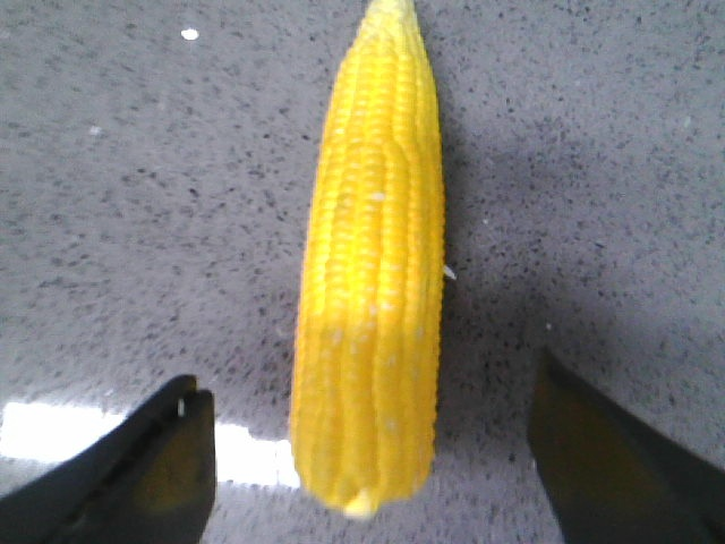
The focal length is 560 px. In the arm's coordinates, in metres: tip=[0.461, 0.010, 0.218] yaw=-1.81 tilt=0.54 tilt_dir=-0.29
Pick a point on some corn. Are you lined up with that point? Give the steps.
Corn: pixel (368, 323)
Where the gripper would land: (368, 396)
Offset right in the image: about 0.001 m
Offset up in the image: about 0.021 m
Image right, in the arm's axes = (cos(yaw), sin(yaw)) = (cos(-1.81), sin(-1.81)) = (-0.237, -0.972)
Image up, in the arm's axes = (-sin(yaw), cos(yaw)) = (0.972, -0.237)
Move = offset right * image right + offset up * image up = 0.001 * (-0.237, -0.972) + 0.021 * (0.972, -0.237) = (0.020, -0.006) m
Target = tip + move = (0.461, 0.010) + (0.020, -0.006) = (0.481, 0.004) m
Length of the move = sqrt(0.020^2 + (-0.006)^2) = 0.021 m
Lined up (within 0.02 m)? 0.021 >= 0.02, so no
